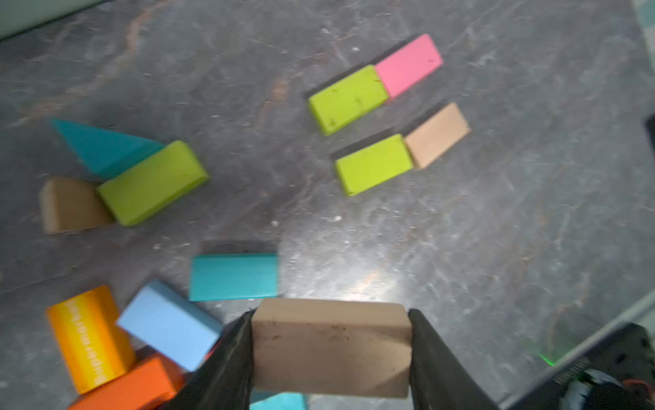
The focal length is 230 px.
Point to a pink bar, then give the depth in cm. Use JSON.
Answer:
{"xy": [408, 66], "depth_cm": 19.7}

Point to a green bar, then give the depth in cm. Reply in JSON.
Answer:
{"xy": [347, 99], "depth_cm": 18.6}

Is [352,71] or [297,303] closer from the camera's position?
[297,303]

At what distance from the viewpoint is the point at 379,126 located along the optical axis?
0.677 ft

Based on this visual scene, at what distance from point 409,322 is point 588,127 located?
0.324 metres

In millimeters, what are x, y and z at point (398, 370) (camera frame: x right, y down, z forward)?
(24, 58, 82)

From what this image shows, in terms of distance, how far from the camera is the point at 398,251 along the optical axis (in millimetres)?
206

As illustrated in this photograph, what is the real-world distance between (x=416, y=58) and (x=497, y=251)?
186 millimetres

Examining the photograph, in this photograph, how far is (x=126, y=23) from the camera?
0.565ft

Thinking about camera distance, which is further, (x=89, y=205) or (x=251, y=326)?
(x=89, y=205)

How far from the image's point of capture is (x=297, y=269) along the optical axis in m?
0.189

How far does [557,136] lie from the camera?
242 mm

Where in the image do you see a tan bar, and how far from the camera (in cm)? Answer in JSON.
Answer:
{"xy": [437, 135], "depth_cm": 20.0}

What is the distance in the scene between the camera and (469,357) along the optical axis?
0.705ft

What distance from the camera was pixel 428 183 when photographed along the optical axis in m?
0.213

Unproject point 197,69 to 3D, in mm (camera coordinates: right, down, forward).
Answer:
(-105, -95, 180)

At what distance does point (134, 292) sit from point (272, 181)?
0.409ft

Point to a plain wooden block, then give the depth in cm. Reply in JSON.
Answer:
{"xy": [331, 349], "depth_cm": 8.1}

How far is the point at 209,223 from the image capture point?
0.178 metres

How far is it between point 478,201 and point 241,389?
0.233m

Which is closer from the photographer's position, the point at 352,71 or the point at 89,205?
the point at 89,205

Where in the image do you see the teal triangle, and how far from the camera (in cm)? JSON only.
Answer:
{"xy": [102, 149], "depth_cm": 14.2}
